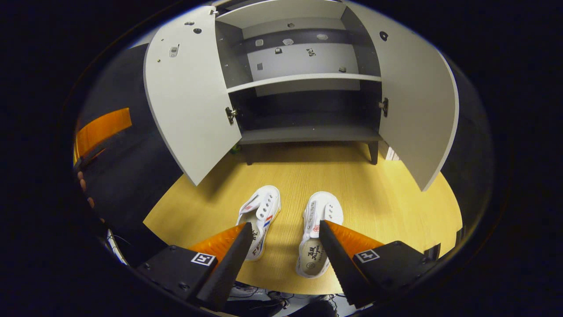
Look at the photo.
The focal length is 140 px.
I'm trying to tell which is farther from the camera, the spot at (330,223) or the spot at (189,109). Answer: The spot at (189,109)
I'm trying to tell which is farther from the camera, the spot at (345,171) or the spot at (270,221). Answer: The spot at (345,171)
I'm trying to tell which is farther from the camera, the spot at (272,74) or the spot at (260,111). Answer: The spot at (260,111)
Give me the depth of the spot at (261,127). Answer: Approx. 53.4 cm
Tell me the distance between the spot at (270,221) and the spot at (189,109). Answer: Approx. 34.1 cm
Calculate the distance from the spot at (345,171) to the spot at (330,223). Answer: Approx. 34.4 cm
